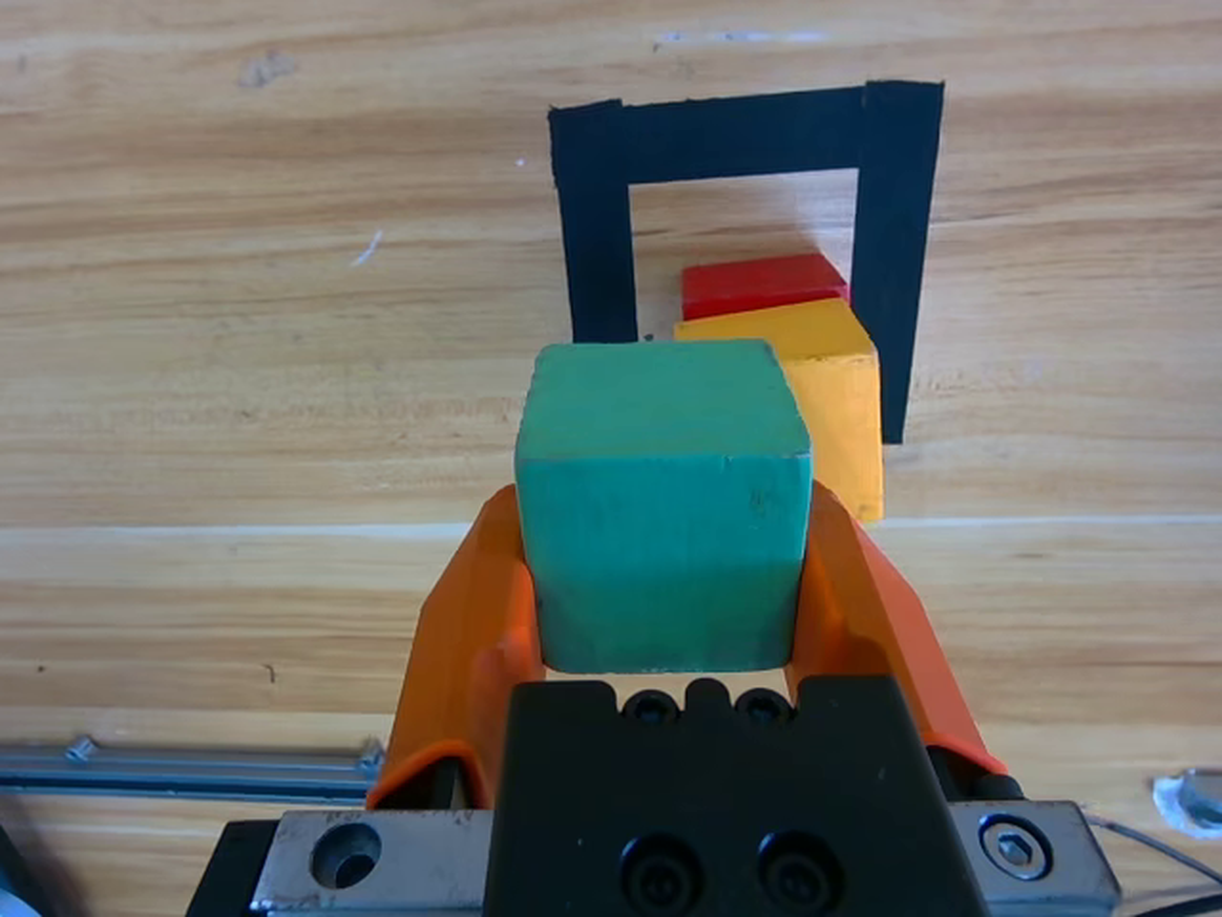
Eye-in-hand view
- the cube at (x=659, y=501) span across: 4cm
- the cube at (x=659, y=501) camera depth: 11cm
